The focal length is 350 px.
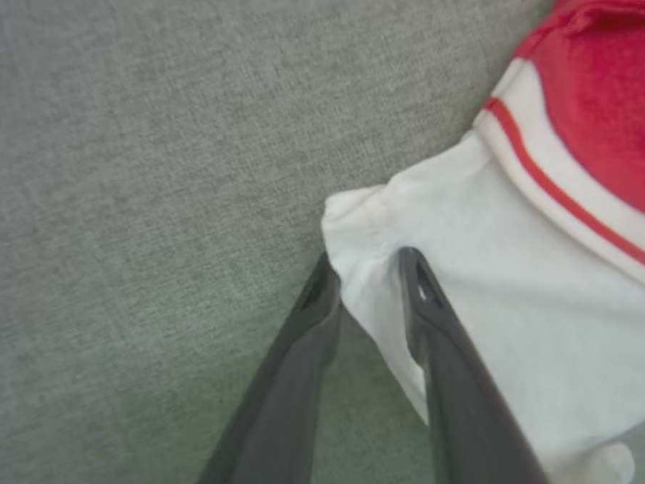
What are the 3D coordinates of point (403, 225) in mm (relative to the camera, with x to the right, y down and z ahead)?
(22, -5, 95)

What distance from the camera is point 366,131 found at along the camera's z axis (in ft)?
0.310

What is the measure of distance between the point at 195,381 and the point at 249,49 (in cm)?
9.2

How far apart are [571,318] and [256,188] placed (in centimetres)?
9.7

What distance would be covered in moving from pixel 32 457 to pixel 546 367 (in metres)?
0.152

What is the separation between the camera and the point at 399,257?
9.4 centimetres

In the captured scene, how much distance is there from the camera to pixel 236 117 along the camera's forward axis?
9.5cm

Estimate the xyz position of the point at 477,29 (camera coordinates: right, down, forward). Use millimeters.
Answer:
(43, -59, 91)

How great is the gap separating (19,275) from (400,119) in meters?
0.111

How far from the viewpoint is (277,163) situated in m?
0.096

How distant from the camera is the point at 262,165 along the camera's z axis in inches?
3.77

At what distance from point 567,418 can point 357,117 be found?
11.1 centimetres

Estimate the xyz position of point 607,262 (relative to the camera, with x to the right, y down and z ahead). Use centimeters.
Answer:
(8.1, 0.6, 9.1)

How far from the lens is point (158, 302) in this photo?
0.100 metres

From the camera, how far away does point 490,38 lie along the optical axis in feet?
0.300

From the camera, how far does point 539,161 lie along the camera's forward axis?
0.292 ft

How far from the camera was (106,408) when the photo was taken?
0.338ft

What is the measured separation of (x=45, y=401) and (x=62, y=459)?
0.018 metres
